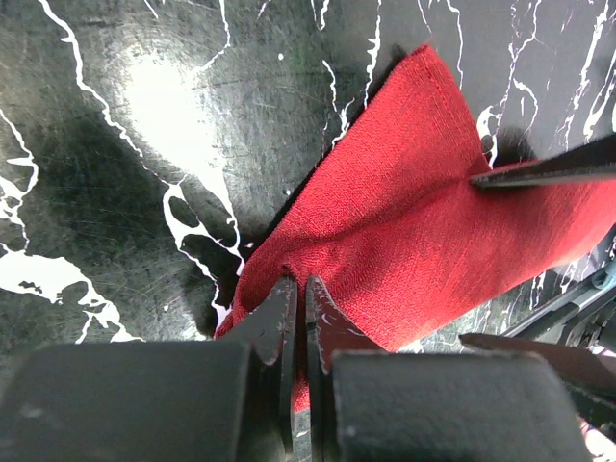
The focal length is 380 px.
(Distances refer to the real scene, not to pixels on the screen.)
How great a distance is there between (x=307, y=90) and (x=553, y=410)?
0.425 ft

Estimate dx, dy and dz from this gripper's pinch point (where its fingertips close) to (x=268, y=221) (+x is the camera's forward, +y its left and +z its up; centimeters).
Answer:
(0.3, 1.5, 2.4)

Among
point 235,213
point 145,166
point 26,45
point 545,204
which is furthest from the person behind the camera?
point 545,204

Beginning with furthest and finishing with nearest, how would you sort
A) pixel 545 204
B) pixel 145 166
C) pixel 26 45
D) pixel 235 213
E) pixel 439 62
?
pixel 545 204
pixel 439 62
pixel 235 213
pixel 145 166
pixel 26 45

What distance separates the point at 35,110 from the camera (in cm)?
9.8

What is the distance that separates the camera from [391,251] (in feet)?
0.536

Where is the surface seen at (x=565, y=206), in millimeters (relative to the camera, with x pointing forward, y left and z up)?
(200, -138, 15)

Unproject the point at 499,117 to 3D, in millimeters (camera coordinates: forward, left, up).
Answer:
(209, -107, 66)

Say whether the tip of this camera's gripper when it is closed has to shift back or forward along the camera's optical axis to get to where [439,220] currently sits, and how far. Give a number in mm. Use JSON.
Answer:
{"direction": "forward", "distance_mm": 29}

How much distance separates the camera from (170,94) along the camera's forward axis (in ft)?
0.376

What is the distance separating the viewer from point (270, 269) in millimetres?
150

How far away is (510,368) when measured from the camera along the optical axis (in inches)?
1.31

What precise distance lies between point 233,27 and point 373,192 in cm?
8.9

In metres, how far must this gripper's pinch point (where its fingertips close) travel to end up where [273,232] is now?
0.024

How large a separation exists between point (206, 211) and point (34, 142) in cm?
5.4

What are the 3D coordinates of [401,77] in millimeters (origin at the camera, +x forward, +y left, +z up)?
(157, -39, 66)

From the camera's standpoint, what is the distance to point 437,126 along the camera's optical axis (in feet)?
0.583

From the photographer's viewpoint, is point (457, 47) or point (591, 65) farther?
point (591, 65)

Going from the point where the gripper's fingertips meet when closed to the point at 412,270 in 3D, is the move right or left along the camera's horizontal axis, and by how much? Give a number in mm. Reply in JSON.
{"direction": "right", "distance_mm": 47}

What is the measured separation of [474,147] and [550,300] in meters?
0.258

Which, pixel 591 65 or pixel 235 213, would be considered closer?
pixel 235 213

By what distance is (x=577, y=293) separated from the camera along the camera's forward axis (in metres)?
0.410

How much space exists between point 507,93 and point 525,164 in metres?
0.048

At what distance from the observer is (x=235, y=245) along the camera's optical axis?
14.8 centimetres

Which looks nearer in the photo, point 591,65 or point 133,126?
point 133,126

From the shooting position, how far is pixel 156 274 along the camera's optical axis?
5.30 inches

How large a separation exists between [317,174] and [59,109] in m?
0.089
